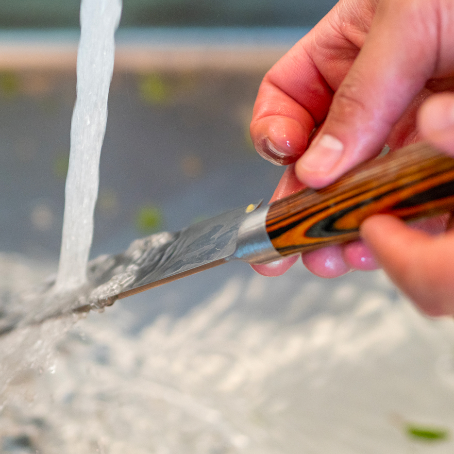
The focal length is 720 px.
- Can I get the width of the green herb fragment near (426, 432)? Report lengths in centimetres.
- 0.4 centimetres
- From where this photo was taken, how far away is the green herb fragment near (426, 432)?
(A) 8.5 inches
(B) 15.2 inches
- A
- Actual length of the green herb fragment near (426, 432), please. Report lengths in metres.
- 0.013 metres
